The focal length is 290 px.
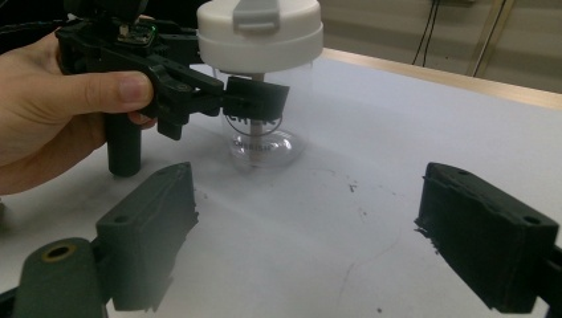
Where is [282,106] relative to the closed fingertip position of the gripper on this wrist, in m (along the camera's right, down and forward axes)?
(-0.007, -0.039, 0.071)

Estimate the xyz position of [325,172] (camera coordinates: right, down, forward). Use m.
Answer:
(0.035, 0.011, 0.226)

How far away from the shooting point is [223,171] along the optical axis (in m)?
0.231

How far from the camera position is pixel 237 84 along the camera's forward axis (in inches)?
6.54

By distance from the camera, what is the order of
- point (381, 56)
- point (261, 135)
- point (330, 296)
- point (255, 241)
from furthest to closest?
1. point (381, 56)
2. point (261, 135)
3. point (255, 241)
4. point (330, 296)

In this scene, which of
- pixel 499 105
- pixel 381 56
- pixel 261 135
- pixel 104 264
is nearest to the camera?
pixel 104 264

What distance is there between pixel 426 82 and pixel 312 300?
310 mm

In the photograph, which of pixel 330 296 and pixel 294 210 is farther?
pixel 294 210

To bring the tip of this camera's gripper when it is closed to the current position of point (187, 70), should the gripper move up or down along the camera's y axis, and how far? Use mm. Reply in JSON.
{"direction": "up", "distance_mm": 55}

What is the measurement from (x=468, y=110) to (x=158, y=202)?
0.324 metres

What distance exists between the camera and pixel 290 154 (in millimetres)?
227

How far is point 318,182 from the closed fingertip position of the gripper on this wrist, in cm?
10.8

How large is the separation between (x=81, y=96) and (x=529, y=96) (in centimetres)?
45.8

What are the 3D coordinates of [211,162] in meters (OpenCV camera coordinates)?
(-0.058, 0.003, 0.241)

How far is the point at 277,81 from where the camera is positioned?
17.5cm

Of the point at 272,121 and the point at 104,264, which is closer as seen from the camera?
the point at 104,264

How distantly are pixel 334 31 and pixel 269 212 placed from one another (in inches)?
58.15

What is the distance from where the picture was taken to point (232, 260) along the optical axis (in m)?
0.168

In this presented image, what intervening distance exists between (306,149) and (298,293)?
0.422ft

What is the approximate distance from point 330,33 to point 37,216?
152.2cm

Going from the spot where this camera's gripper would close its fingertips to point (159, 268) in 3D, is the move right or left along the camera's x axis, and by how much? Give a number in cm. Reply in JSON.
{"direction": "left", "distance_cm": 4.0}

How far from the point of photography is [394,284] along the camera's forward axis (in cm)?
15.4

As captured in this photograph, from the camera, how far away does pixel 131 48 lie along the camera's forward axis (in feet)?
0.505

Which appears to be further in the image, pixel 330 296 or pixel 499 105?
pixel 499 105

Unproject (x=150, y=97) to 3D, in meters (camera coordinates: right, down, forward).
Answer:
(-0.065, -0.031, 0.144)

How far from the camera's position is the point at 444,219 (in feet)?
0.281

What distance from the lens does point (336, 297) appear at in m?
0.149
